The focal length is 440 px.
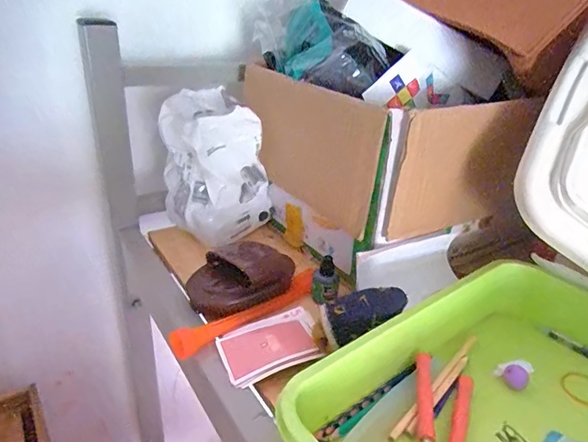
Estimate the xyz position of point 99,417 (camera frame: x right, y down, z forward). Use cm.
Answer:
(-38.9, 39.1, 88.2)

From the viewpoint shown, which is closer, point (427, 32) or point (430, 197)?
point (430, 197)

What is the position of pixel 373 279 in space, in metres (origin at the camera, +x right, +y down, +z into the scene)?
(0.090, 0.066, 0.502)

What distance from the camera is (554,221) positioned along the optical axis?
40.3cm

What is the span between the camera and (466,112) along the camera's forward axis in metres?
0.452

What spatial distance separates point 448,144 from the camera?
1.506 ft

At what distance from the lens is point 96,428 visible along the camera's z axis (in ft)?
2.893

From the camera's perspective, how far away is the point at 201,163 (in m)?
0.557

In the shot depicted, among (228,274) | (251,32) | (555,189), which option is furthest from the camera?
(251,32)

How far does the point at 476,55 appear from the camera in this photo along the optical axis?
1.890 ft

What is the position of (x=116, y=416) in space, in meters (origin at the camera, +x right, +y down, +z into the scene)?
(-0.361, 0.396, 0.896)

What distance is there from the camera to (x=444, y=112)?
43.5 centimetres

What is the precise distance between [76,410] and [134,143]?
553 millimetres

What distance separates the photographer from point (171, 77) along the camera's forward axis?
2.038 feet

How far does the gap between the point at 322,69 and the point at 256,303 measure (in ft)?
0.888

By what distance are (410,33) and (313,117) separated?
154mm

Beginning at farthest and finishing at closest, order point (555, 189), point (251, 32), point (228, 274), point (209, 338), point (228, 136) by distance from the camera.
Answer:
point (251, 32) → point (228, 136) → point (228, 274) → point (209, 338) → point (555, 189)

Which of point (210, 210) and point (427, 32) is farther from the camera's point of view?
point (210, 210)

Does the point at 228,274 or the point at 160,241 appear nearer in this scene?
the point at 228,274

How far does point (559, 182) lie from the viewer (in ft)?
1.317

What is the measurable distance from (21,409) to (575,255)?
78.6 centimetres

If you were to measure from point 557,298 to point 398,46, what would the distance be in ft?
1.139

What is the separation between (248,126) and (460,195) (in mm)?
272
